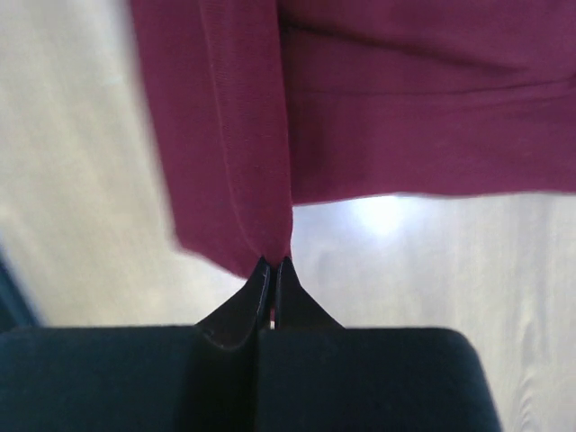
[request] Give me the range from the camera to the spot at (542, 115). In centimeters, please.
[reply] 19.7 cm
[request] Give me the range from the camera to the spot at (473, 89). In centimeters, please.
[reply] 19.2 cm
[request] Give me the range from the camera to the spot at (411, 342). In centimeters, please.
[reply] 3.3 cm
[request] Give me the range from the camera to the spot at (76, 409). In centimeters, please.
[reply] 3.0 cm
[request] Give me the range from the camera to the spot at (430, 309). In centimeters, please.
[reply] 26.4 cm
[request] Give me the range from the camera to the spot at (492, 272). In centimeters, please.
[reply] 24.6 cm
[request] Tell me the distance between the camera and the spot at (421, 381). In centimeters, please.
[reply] 3.1 cm
